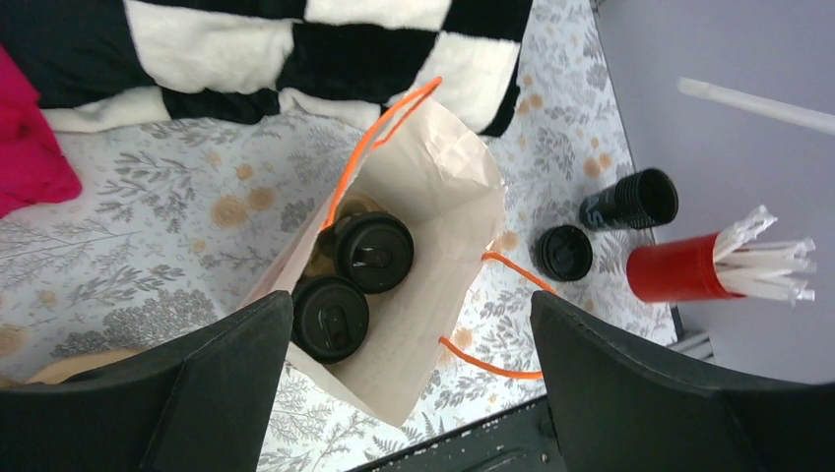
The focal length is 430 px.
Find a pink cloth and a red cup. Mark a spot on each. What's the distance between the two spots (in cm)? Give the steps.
Pink cloth: pixel (38, 181), depth ≈ 39.7 cm
Red cup: pixel (671, 269), depth ≈ 69.1 cm
Offset across the image ≈ 78.2 cm
Depth offset = 69.1 - 39.7 = 29.4 cm
Straight-line distance = √(offset across the image² + depth offset²) = √(78.2² + 29.4²) = 83.5 cm
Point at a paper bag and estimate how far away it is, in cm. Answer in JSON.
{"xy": [424, 171], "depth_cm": 40.4}
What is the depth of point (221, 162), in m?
0.51
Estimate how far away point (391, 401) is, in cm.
30.8
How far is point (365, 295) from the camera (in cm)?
47.9
